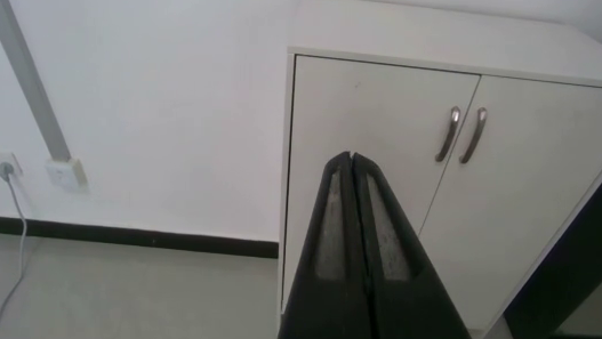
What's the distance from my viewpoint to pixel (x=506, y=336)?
108.8 centimetres
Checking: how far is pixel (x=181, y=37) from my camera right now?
84.8 centimetres
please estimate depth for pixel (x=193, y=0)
80.0 centimetres
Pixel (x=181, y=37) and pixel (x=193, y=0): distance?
8.6 centimetres
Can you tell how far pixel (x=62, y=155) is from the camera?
105.7 centimetres
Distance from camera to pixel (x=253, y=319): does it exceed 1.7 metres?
no
